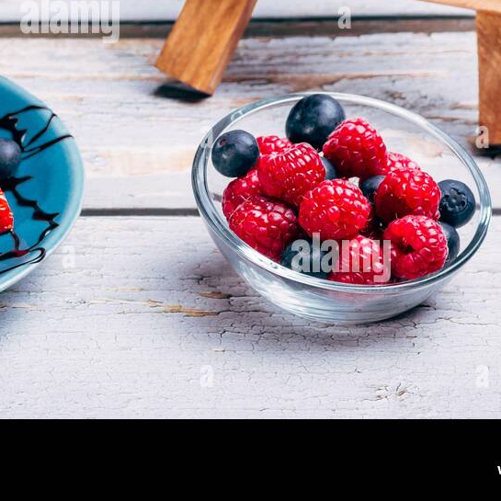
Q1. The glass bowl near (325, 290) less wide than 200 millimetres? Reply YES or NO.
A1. YES

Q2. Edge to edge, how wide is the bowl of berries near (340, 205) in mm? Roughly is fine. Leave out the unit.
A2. 87

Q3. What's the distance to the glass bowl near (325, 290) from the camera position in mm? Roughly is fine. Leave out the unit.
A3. 571

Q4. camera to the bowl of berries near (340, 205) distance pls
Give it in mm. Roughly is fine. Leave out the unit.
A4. 571

